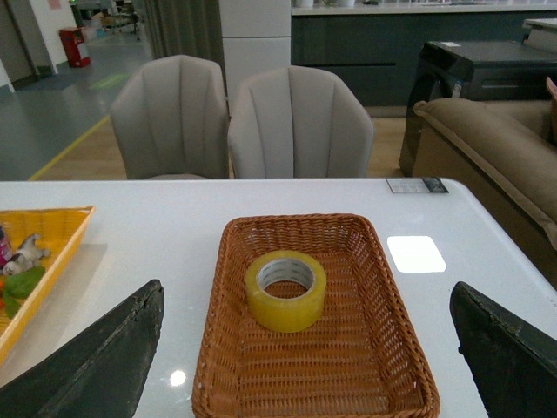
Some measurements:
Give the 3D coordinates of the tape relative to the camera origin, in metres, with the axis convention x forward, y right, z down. (0.443, 0.004, 0.132)
